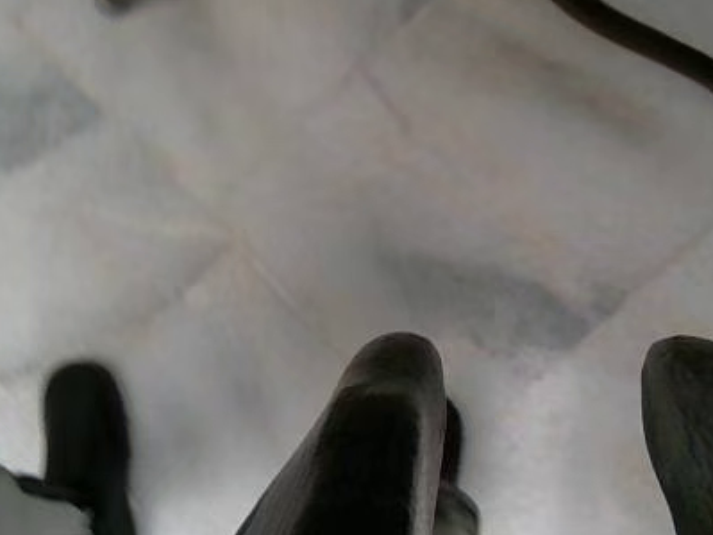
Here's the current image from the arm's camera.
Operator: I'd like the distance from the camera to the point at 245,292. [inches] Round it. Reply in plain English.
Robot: From where the picture was taken, the point at 245,292 is about 26 inches away.
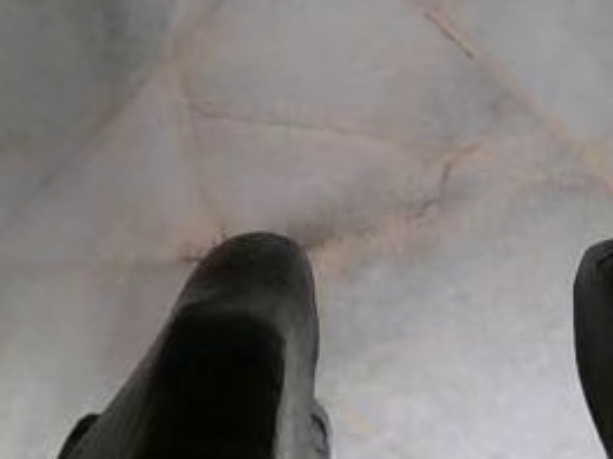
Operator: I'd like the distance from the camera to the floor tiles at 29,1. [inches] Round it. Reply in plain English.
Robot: From where the picture was taken, the floor tiles at 29,1 is about 25 inches away.
